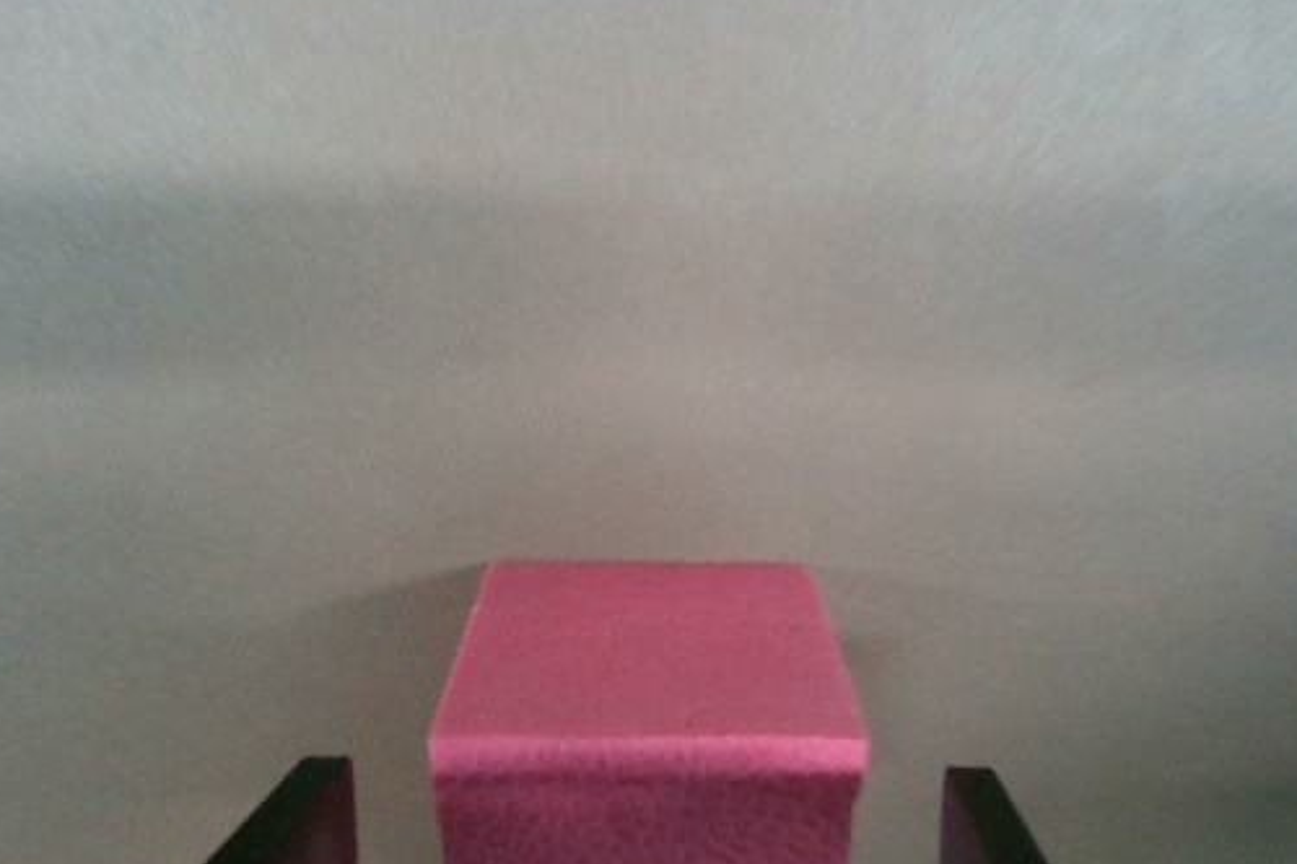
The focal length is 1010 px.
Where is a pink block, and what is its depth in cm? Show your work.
Pixel: (649, 738)
Opposite edges: (439, 806), (852, 806)
Size in pixels = 852 - 439 = 413 px
Real size ≈ 5.6 cm
Depth = focal length × real size / size in pixels = 1010 × 5.6 / 413 = 13.7 cm
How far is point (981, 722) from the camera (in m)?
0.201
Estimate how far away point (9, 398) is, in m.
0.174
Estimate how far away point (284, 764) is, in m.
0.196
